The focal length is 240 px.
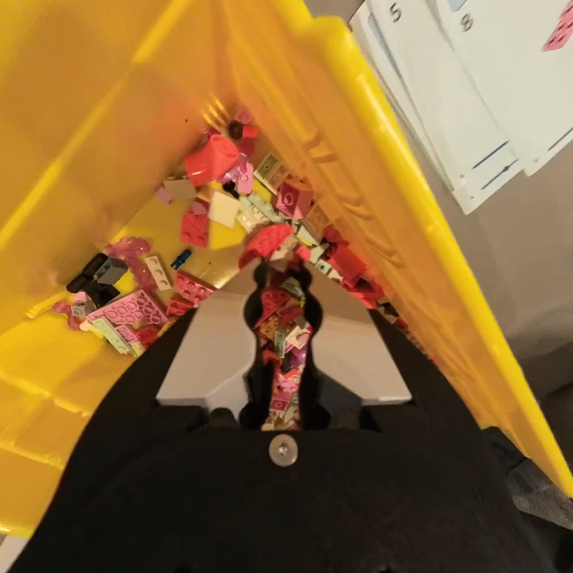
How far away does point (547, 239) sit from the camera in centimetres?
17.5

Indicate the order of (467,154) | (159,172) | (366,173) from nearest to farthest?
(366,173) < (159,172) < (467,154)

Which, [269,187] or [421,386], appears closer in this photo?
[421,386]

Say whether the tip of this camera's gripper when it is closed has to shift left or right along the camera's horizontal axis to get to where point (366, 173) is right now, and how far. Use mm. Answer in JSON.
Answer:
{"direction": "right", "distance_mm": 21}

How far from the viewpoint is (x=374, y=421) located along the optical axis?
2.37 inches

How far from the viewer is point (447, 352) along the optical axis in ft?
0.444

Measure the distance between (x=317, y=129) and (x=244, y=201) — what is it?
0.270ft

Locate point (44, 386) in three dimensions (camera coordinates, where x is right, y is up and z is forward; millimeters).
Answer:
(-139, -58, 138)

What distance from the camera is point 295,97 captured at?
67 millimetres

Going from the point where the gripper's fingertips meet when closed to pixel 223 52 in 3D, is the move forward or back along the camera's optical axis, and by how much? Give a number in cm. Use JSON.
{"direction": "back", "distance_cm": 7.2}

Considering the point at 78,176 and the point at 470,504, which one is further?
the point at 78,176

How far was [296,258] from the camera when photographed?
0.150 meters

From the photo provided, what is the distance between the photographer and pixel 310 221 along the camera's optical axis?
0.463ft

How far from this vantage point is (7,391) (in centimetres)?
12.7

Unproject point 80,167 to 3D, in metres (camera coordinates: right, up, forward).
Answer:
(-0.066, 0.038, 0.076)

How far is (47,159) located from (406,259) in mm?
110

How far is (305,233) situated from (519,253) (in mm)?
164

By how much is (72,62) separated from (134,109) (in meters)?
0.025

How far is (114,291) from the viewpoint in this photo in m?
0.165

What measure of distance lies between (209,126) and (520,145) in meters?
0.180

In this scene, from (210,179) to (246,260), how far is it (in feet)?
0.160

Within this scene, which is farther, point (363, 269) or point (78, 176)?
point (363, 269)

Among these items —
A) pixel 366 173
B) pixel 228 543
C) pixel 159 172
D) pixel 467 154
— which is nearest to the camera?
pixel 228 543

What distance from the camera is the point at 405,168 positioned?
2.00 inches

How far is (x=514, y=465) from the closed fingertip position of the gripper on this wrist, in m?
0.381

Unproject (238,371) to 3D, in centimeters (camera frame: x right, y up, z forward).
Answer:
(-1.4, -2.5, 7.0)

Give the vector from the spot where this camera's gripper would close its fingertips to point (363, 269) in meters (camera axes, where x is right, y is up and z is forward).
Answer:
(0.050, -0.004, 0.004)
